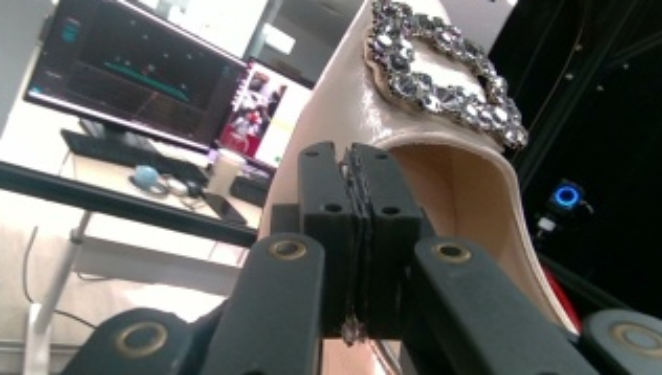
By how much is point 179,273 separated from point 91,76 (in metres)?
0.819

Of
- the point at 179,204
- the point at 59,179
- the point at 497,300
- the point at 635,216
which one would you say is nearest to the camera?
the point at 497,300

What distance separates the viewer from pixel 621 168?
1346 mm

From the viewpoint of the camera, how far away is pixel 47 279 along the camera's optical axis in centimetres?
175.0

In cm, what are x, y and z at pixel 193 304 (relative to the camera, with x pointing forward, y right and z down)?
(213.0, -65.4, 55.8)

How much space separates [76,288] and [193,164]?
2.797 ft

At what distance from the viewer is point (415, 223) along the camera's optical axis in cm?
8.5

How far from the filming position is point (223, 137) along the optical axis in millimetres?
1644

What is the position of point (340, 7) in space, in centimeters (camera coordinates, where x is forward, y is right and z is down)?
(266.4, 5.3, -105.1)

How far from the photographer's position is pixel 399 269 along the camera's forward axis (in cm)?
8.7

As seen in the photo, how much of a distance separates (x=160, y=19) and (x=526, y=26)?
3.967 feet

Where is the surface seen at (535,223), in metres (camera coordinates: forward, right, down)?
(1.436, 0.634, 0.111)

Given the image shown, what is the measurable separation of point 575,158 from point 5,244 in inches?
86.03

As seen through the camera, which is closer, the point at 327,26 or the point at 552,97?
the point at 552,97

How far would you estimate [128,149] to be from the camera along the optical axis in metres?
1.350

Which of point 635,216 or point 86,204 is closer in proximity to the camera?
point 86,204

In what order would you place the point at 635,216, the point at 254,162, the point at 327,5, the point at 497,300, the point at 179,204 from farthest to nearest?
the point at 327,5, the point at 254,162, the point at 635,216, the point at 179,204, the point at 497,300

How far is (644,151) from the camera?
1.320 meters

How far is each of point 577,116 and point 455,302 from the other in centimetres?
152.3

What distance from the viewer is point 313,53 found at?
268.9 centimetres

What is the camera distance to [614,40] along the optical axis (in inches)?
52.91

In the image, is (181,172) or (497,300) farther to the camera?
(181,172)

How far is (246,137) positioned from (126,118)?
42.8 cm
